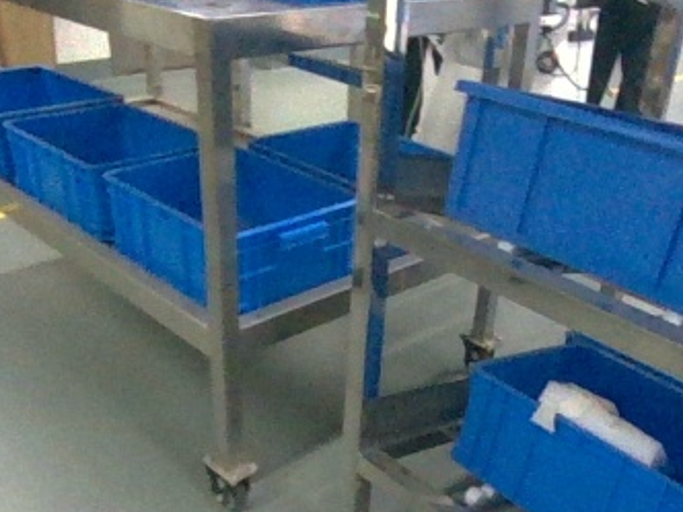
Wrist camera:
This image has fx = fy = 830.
1. Would you say the shelf at (371, 266) or the spot at pixel (184, 303) is farther from the camera?
spot at pixel (184, 303)
2. Say the depth of the spot at pixel (252, 309). [feet] Just the number.
4.8
3. How far is the spot at pixel (517, 175) from me, looking through this camera in feet? Just the number.
3.4
4. How far away does the spot at pixel (173, 268) sit from the point where this was shot in feet? Just the number.
5.1
5. Pick the farther one: the spot at pixel (451, 412) or the spot at pixel (673, 367).
spot at pixel (451, 412)
6. How far off is the spot at pixel (605, 451) from whoever took this picture in feet? Just the number.
3.6
7. The shelf at (371, 266) from the spot at pixel (451, 412), distance in feet? Just the number.
1.4
